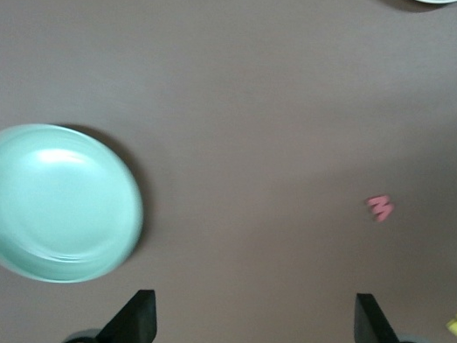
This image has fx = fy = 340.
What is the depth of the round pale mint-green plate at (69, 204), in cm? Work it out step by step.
Physical size ≈ 19.4 cm
Edge pixels: (68, 129), (68, 282)
Size in pixels = 282 - 129 = 153 px
Distance = focal length · physical size / size in pixels = 340 · 19.4 / 153 = 43.1 cm
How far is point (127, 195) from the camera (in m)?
0.42
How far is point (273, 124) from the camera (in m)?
0.42
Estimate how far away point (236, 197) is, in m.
0.44
